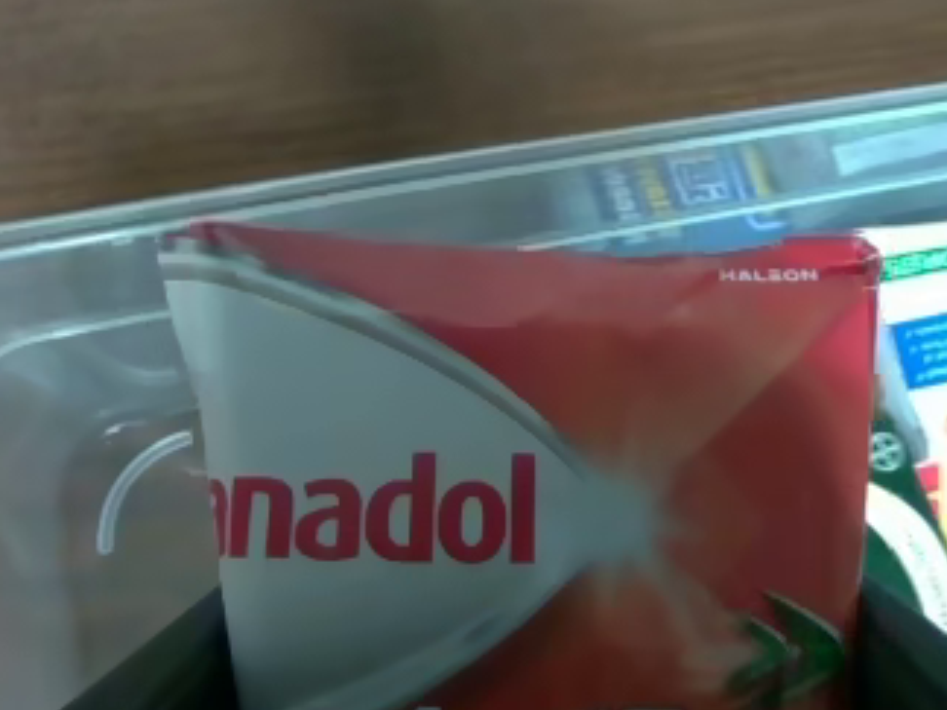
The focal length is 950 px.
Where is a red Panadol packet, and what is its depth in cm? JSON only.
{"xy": [539, 436], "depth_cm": 7.6}
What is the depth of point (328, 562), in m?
0.074
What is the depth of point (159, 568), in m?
0.210
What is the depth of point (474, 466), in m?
0.076
